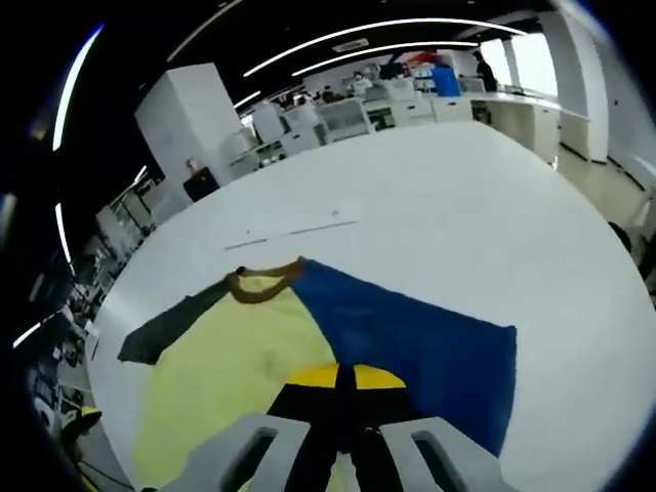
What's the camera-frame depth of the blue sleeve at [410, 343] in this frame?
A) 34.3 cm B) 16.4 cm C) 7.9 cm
B

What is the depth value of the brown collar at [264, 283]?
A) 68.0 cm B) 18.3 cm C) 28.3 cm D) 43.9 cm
C

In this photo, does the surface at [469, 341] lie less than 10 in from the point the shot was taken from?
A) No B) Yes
B

